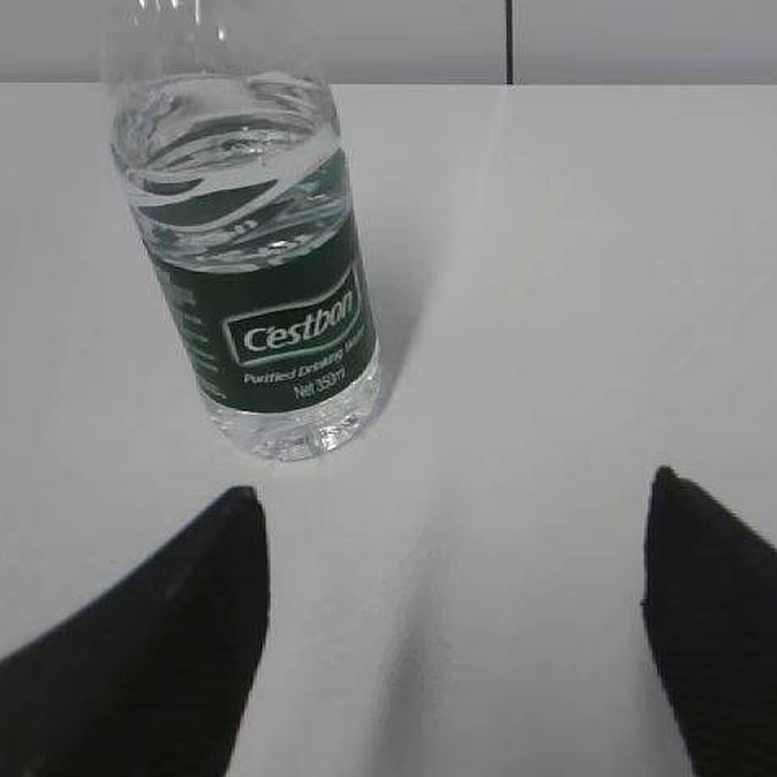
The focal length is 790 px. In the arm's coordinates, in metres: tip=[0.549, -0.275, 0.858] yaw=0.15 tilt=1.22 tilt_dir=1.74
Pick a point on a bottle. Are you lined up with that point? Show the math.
Bottle: at (251, 269)
Spot straight below the gripper: (471, 766)
Offset right in the picture ≈ -0.054 m
Offset up in the picture ≈ 0.101 m
Picture right, in the arm's axes = (cos(yaw), sin(yaw)) = (cos(0.15), sin(0.15)) = (0.989, 0.149)
Picture up, in the arm's axes = (-sin(yaw), cos(yaw)) = (-0.149, 0.989)
Move = offset right * picture right + offset up * picture up = -0.054 * (0.989, 0.149) + 0.101 * (-0.149, 0.989) = (-0.068, 0.092) m
New position = tip + move = (0.549, -0.275) + (-0.068, 0.092) = (0.481, -0.183) m
Distance to move = sqrt((-0.068)^2 + 0.092^2) = 0.114 m
Lined up (within 0.02 m)? 0.114 >= 0.02, so no
